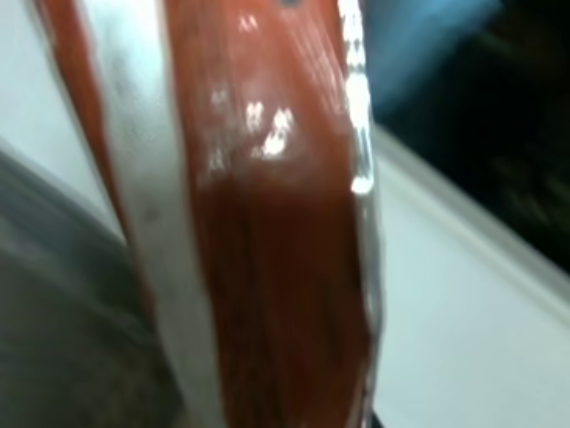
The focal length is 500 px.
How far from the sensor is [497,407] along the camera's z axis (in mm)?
542

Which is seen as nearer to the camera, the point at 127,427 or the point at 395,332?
the point at 127,427

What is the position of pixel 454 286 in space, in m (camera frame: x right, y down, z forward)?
(0.171, 0.072, 0.493)

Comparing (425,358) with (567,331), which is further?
(425,358)

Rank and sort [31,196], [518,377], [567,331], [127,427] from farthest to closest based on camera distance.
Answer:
[518,377]
[567,331]
[127,427]
[31,196]

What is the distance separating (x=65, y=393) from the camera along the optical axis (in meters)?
0.380

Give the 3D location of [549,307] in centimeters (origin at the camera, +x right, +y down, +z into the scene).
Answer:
(26.2, 9.3, 47.9)

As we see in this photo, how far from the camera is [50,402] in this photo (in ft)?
1.279

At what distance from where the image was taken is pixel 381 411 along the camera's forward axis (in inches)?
23.06

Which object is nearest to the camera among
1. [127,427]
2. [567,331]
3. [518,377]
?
[127,427]

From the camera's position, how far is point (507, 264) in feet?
1.555

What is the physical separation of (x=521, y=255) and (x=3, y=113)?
1.801ft

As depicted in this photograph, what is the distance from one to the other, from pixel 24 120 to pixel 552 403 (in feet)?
2.106

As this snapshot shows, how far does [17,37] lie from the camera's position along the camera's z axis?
509 millimetres

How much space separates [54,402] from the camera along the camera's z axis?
15.24 inches

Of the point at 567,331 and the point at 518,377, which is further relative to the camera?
the point at 518,377

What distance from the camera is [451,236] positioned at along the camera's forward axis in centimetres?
47.4

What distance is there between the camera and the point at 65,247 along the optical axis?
0.329 meters

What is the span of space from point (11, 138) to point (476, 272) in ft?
1.649

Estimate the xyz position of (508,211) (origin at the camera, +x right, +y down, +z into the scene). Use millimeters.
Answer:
(229, -2, 501)

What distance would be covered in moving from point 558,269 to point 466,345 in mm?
121

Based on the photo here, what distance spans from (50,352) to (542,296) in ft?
1.439

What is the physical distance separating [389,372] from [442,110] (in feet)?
0.957
